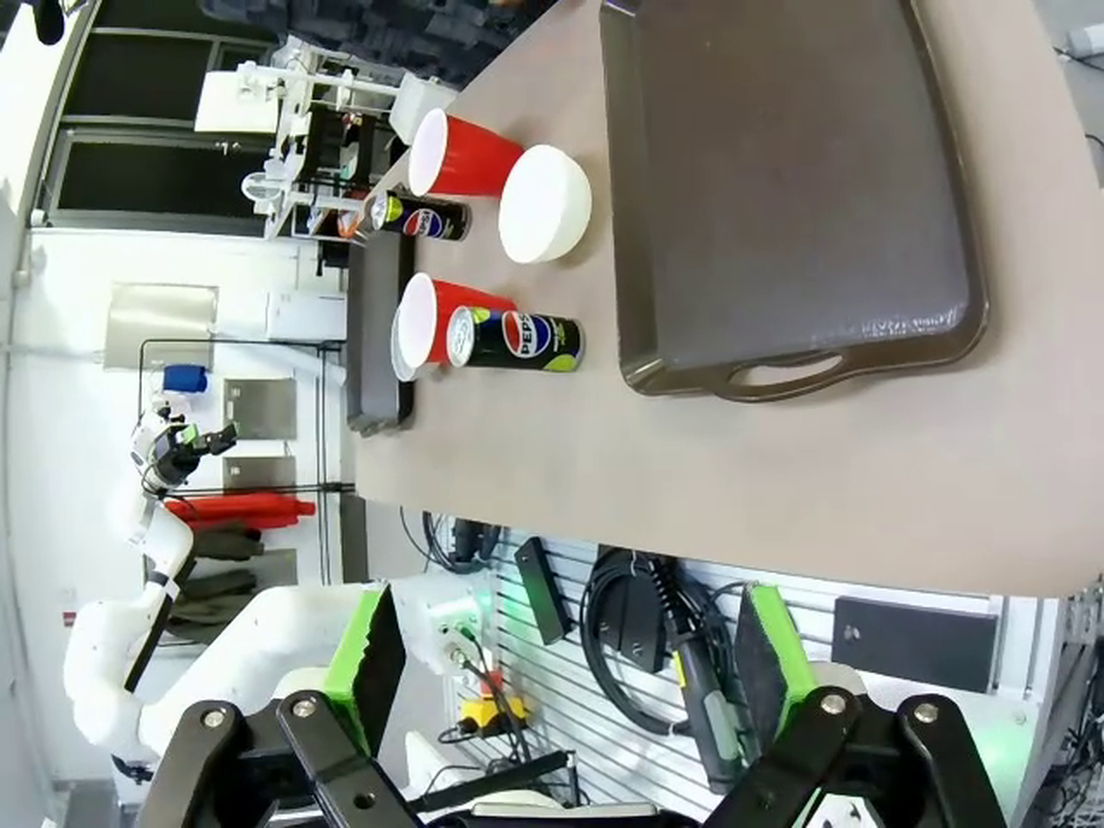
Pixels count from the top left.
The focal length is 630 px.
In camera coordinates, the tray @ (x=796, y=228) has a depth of 14.7 inches.
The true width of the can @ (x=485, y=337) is 1.9 inches.
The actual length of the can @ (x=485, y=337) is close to 4.8 inches.
